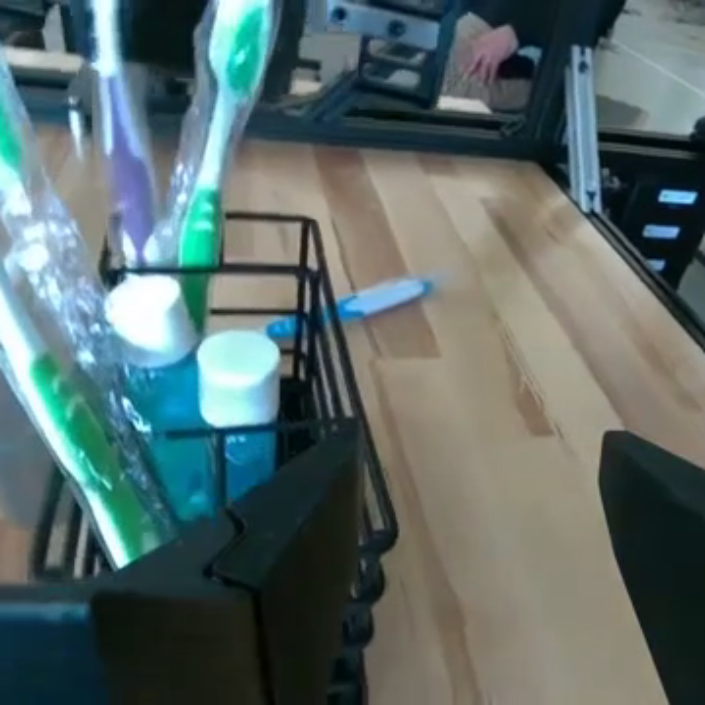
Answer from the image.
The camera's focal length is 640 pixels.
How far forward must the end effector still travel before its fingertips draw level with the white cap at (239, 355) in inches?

2.7 inches.

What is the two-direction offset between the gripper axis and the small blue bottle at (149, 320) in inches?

3.6 inches to the left, 0.1 inches up.

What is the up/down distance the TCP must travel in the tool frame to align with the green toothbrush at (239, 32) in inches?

3.1 inches up.

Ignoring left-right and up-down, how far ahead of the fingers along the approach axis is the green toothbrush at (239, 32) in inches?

3.1 inches.

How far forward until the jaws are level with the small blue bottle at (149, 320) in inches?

3.3 inches.

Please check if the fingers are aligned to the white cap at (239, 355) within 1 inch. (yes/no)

No.

